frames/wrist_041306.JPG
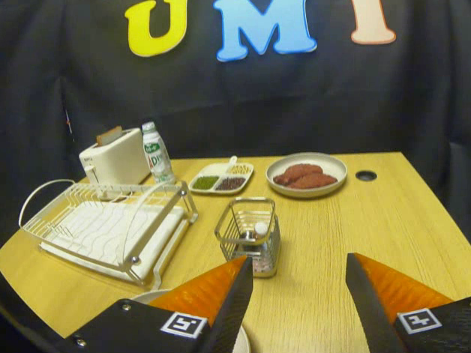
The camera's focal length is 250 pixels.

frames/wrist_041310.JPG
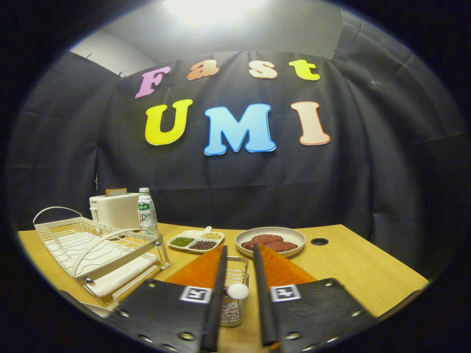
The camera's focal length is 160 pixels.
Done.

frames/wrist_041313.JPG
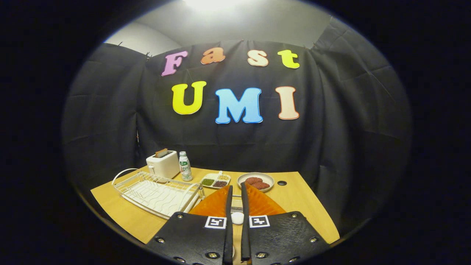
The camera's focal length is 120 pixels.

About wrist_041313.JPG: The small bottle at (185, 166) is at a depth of 0.585 metres.
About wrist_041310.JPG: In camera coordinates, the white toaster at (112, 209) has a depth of 0.395 metres.
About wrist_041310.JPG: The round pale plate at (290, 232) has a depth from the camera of 0.453 metres.
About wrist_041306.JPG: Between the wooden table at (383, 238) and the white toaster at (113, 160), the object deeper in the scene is the white toaster.
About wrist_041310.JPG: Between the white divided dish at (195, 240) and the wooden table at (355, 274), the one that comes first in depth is the wooden table.
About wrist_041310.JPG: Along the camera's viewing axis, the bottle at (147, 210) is 0.442 metres out.
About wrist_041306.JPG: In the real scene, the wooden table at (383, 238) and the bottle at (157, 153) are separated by 0.560 metres, point to point.
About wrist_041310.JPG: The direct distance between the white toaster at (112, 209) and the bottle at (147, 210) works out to 0.126 metres.
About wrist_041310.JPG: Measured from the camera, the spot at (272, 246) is 0.362 metres away.
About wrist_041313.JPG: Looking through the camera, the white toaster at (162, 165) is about 0.527 metres away.
